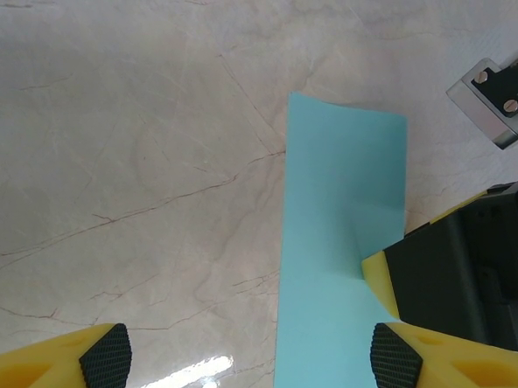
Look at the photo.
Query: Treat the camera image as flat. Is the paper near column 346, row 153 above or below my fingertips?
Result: In the camera image, the paper near column 346, row 153 is above the fingertips.
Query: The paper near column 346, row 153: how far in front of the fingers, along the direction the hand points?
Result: The paper is 5.5 in ahead.
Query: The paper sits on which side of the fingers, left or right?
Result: The answer is right.
